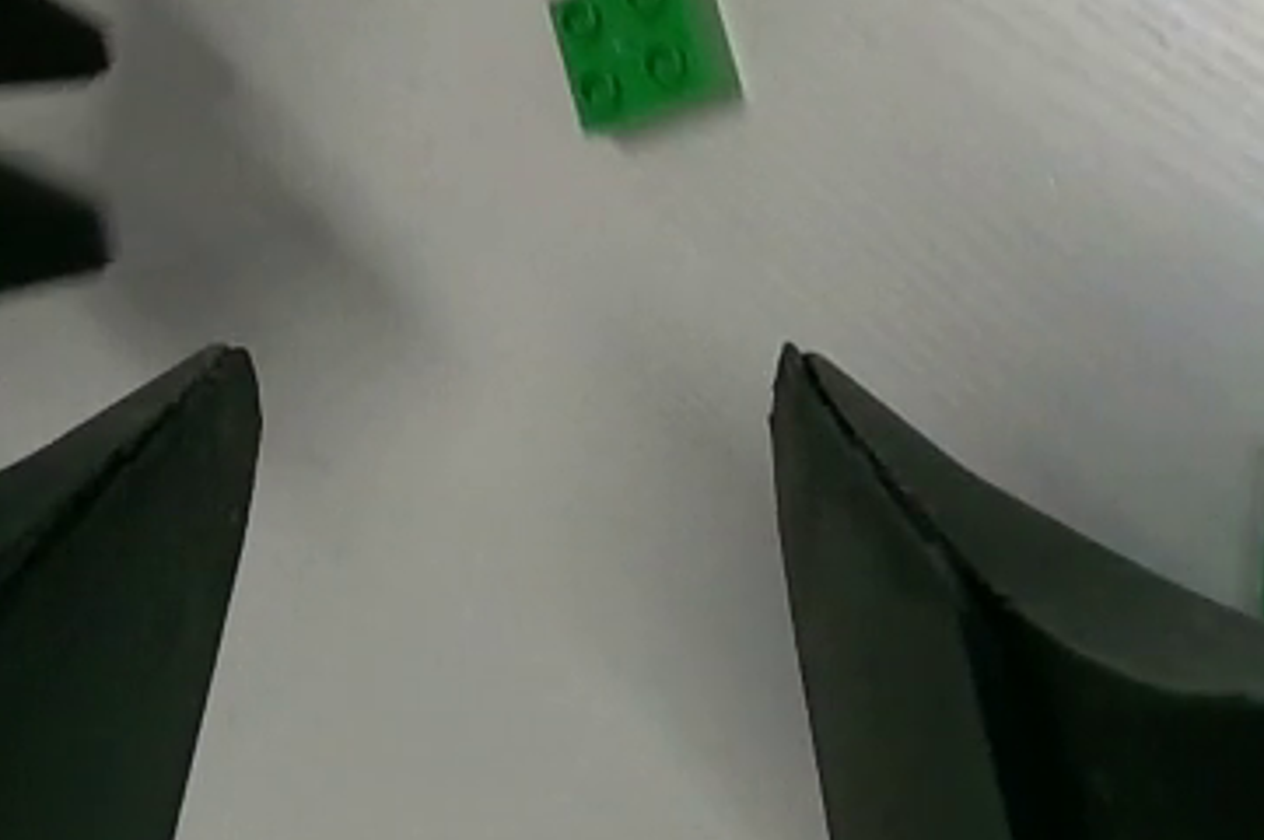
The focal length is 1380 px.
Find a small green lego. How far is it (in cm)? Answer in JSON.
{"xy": [635, 33], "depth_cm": 29.5}
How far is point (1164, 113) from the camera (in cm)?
26.3
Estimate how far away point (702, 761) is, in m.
0.308
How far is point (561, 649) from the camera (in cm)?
32.5
